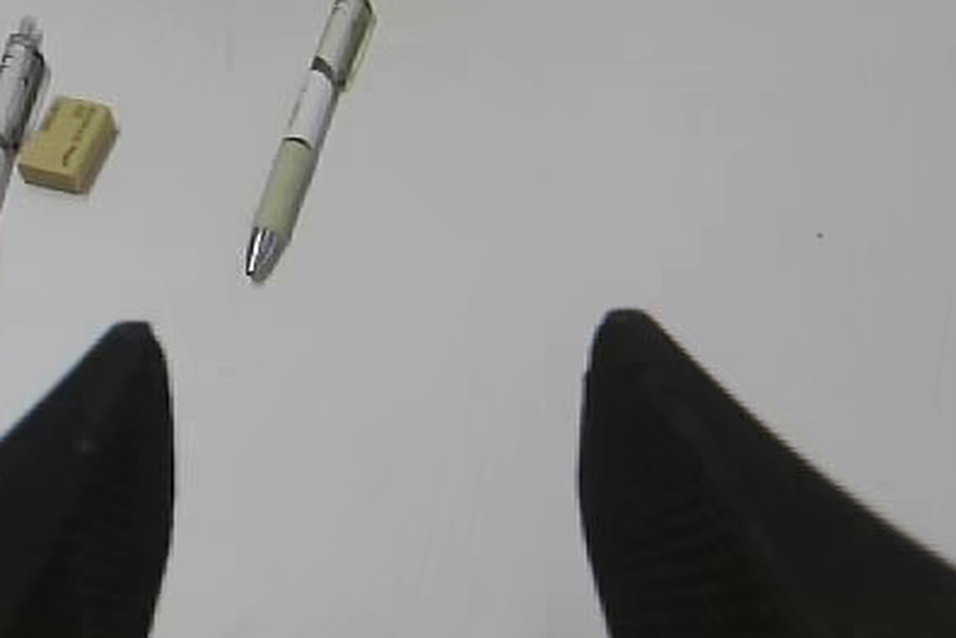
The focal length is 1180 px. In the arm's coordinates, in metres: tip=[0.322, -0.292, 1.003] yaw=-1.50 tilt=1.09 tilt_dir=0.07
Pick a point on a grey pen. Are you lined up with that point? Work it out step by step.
Grey pen: at (22, 68)
Going straight down, the gripper lands: below the image
Gap right in the image: about -0.124 m
Gap up in the image: about 0.238 m
Image right, in the arm's axes = (cos(yaw), sin(yaw)) = (cos(-1.50), sin(-1.50)) = (0.071, -0.997)
Image up, in the arm's axes = (-sin(yaw), cos(yaw)) = (0.997, 0.071)
Move = gap right * image right + gap up * image up = -0.124 * (0.071, -0.997) + 0.238 * (0.997, 0.071) = (0.228, 0.141) m
New position = tip + move = (0.322, -0.292) + (0.228, 0.141) = (0.550, -0.151) m
Distance to move = sqrt(0.228^2 + 0.141^2) = 0.268 m
Lined up (within 0.02 m)? 0.268 >= 0.02, so no
